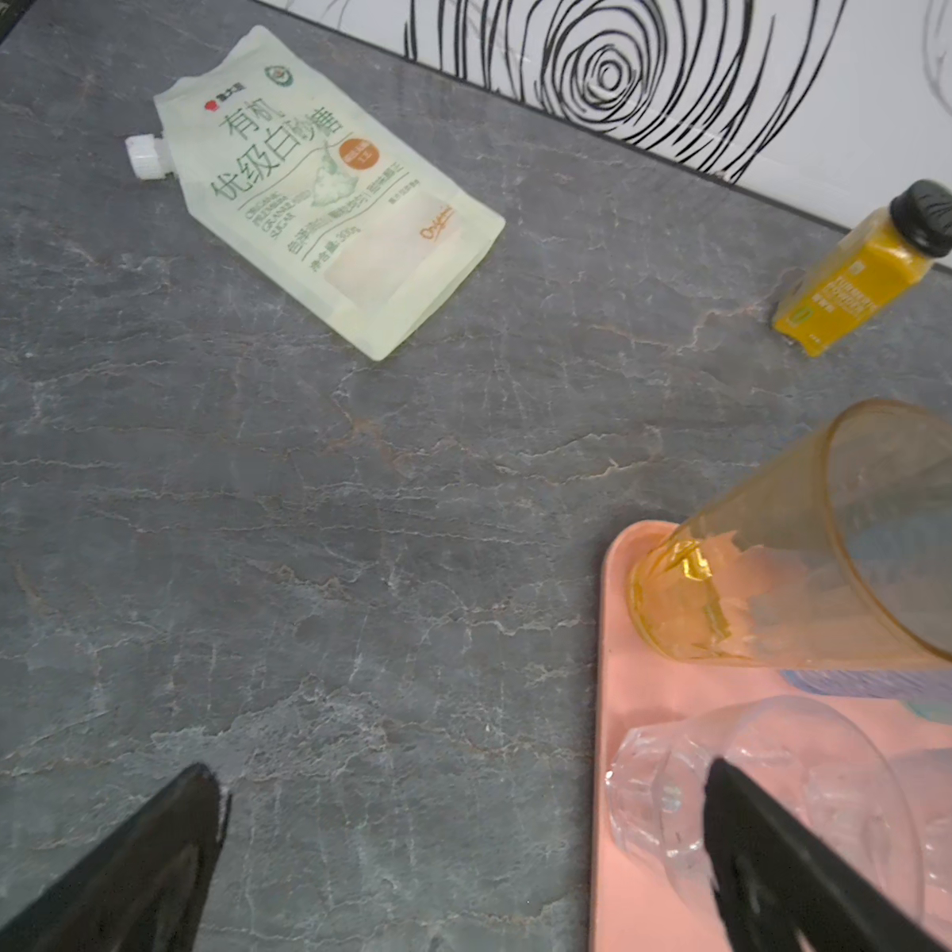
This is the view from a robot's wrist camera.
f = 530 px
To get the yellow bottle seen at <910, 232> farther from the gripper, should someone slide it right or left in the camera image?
Right
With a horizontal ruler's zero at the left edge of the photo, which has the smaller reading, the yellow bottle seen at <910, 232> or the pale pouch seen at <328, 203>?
The pale pouch
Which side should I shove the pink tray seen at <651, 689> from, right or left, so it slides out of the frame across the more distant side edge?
Right
